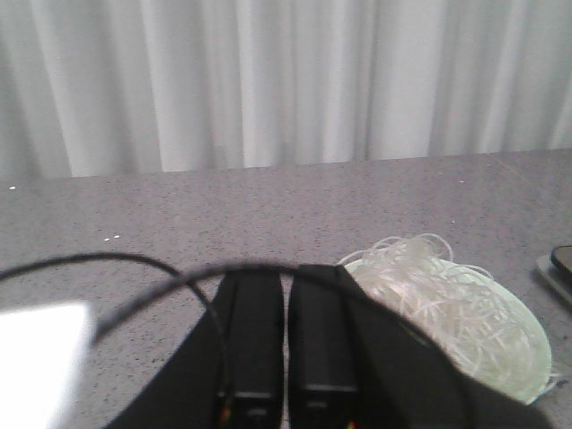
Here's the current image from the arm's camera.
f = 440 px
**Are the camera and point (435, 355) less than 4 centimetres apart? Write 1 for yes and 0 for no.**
0

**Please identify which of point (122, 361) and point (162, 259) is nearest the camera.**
Point (122, 361).

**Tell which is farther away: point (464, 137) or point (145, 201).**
Point (464, 137).

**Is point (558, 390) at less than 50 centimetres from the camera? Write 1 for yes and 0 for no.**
1

